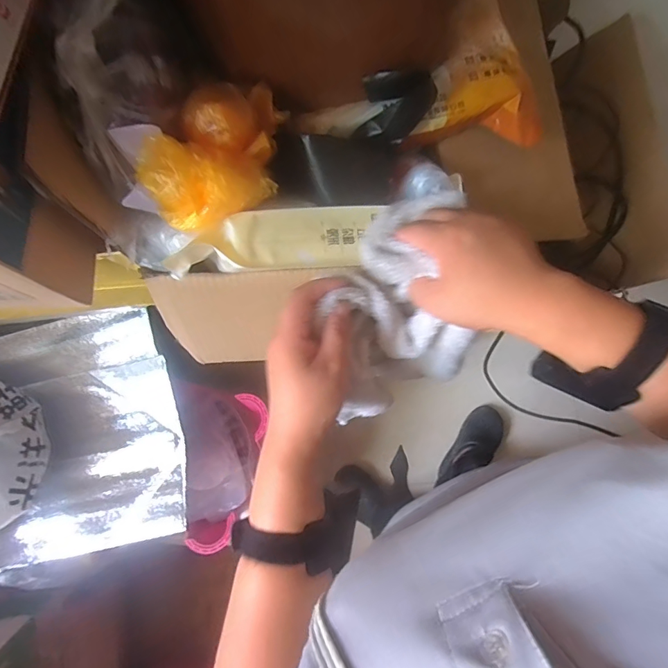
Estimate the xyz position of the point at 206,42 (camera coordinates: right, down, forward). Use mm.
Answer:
(-112, -256, 390)

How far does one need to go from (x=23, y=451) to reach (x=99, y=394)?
133 millimetres

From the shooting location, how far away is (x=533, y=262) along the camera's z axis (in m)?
0.323

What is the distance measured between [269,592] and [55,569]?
0.721m

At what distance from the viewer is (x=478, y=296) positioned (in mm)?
332

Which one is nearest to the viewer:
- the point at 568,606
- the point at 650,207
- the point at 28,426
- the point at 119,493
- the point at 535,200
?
the point at 568,606

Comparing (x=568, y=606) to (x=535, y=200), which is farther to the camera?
(x=535, y=200)

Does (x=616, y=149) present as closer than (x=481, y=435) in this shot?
Yes

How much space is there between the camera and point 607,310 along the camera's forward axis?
0.307 metres

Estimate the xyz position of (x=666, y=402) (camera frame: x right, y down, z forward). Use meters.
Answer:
(0.222, 0.046, 0.296)

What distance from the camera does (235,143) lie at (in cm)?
35.0

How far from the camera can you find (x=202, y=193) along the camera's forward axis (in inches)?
13.45

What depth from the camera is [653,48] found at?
1.165 m

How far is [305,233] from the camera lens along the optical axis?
1.260ft

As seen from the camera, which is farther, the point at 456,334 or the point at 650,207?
the point at 650,207

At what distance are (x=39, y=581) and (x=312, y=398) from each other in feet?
2.428

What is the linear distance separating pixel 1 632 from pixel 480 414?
1.118m

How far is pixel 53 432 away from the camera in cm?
74.8

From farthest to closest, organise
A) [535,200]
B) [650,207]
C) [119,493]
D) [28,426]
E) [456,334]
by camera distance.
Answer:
1. [119,493]
2. [28,426]
3. [650,207]
4. [535,200]
5. [456,334]

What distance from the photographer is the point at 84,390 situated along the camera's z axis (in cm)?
75.1

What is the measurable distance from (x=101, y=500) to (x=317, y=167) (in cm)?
65.8

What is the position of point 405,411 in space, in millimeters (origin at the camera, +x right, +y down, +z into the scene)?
(213, 232, 1333)

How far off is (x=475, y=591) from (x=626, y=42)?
0.791 meters
